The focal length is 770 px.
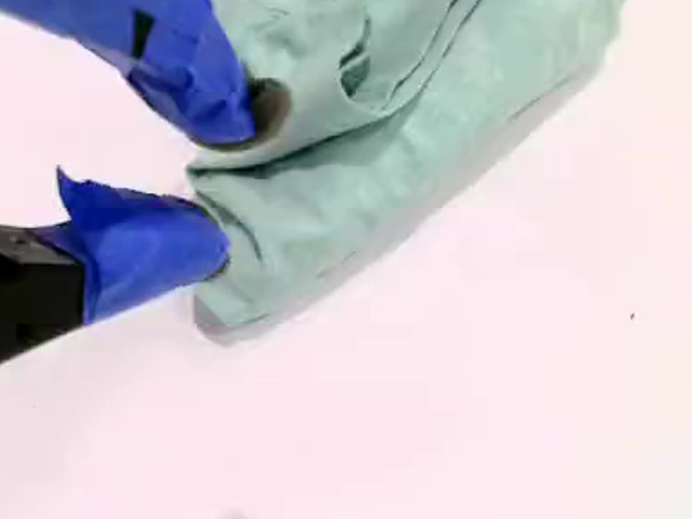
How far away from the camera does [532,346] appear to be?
25.1 centimetres

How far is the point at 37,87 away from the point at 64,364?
0.146 metres

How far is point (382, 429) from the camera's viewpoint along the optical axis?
0.247 meters

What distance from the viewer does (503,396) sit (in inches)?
9.64

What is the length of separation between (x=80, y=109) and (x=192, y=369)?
142 millimetres

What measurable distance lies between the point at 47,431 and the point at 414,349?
0.131 metres

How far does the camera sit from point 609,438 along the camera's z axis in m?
0.234

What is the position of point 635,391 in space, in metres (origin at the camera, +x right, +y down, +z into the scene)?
(0.084, 0.043, 0.238)

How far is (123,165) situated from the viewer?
0.309 m

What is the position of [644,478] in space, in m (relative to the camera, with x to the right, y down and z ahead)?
(0.082, 0.067, 0.226)

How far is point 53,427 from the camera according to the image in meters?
0.267

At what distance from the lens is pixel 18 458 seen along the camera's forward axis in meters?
0.264

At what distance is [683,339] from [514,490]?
0.071 m

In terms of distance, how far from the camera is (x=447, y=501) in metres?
0.233

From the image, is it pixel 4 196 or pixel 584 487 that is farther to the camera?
pixel 4 196
